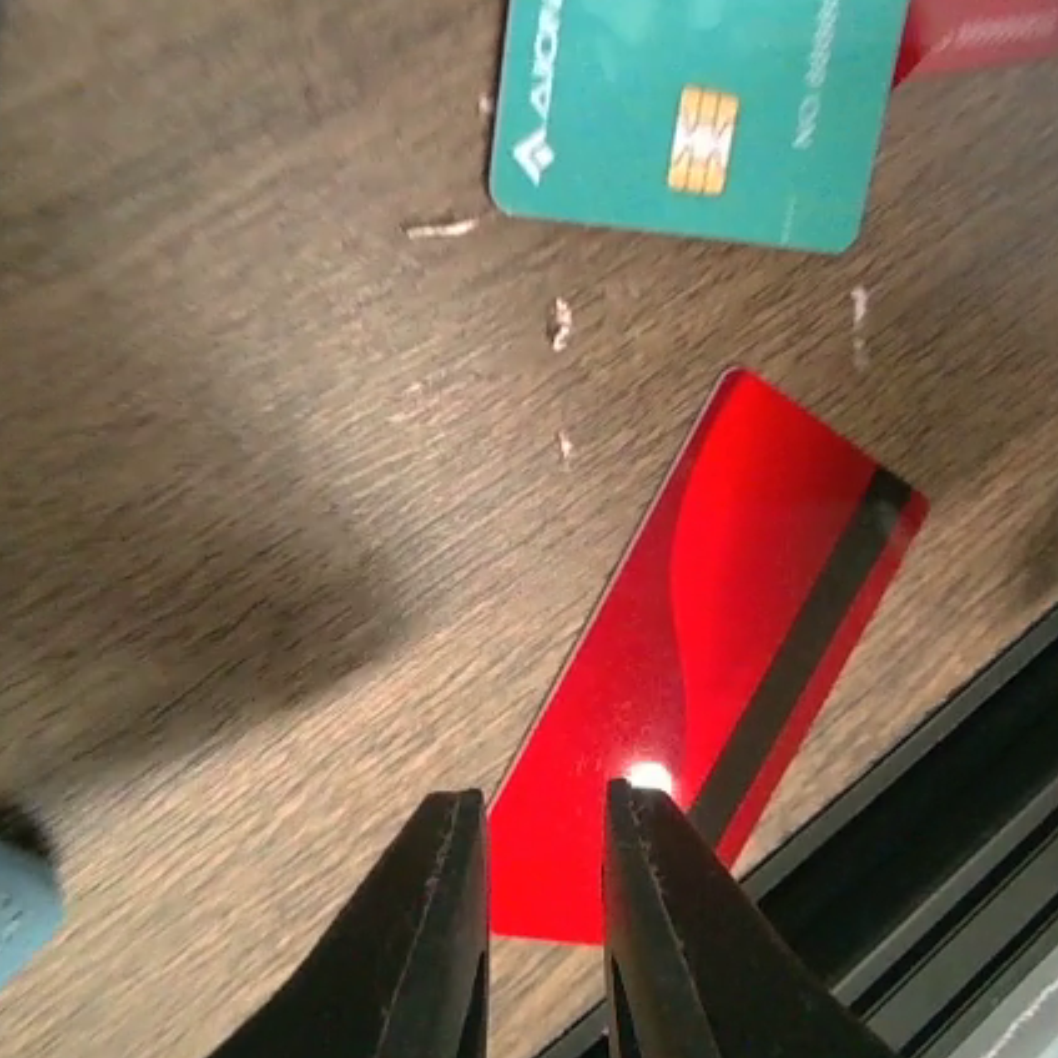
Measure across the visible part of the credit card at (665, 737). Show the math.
Physical span ≈ 8.5 cm
Endpoints: (556, 939), (832, 430)
Span in pixels = sqrt((832 - 556)^2 + (939 - 430)^2) = 579 px
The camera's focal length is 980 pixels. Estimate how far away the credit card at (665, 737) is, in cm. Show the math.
Distance = focal length * physical span / span in pixels = 980 * 8.5 / 579 = 14.4 cm
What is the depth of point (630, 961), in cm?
7.4
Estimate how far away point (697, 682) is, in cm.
14.3
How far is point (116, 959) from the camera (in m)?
0.11
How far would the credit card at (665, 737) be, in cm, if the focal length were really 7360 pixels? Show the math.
Distance = focal length * physical span / span in pixels = 7360 * 8.5 / 579 = 108.0 cm
